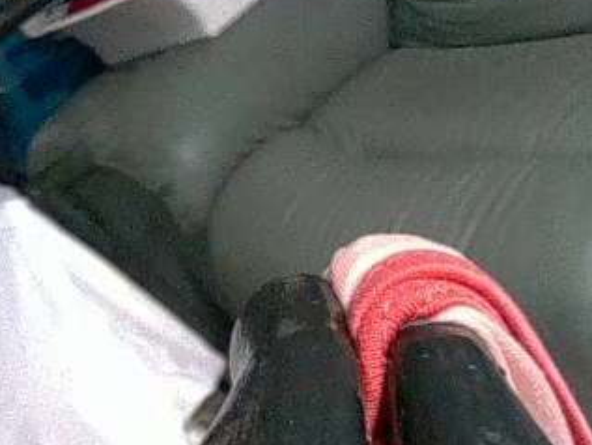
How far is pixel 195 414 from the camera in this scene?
67.8 centimetres

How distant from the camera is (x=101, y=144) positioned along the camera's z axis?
1053mm

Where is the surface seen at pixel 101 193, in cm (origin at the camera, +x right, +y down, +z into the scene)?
(-28.5, -4.1, 111.3)

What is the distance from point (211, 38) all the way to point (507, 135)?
46.2 cm

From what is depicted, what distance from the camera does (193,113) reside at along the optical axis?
1.004 meters

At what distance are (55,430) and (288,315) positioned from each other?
0.513 metres

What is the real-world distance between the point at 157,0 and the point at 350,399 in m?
1.072

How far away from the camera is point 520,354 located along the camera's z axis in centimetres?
8.9

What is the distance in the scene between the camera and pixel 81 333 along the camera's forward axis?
2.081 ft

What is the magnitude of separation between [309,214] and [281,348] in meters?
0.820

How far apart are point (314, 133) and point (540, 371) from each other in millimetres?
968

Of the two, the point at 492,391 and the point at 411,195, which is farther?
the point at 411,195

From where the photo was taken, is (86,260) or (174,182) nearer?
(86,260)

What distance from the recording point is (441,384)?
6.8 cm

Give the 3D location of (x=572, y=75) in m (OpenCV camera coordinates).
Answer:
(0.336, -0.178, 0.927)

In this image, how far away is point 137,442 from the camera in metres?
0.619

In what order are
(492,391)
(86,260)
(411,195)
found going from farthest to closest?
(411,195)
(86,260)
(492,391)

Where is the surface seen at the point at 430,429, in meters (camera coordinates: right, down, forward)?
(0.012, 0.018, 0.065)

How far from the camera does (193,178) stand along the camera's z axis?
38.23 inches

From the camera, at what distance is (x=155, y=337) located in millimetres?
707

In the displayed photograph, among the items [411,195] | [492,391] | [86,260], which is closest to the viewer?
[492,391]

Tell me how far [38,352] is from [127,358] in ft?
0.332
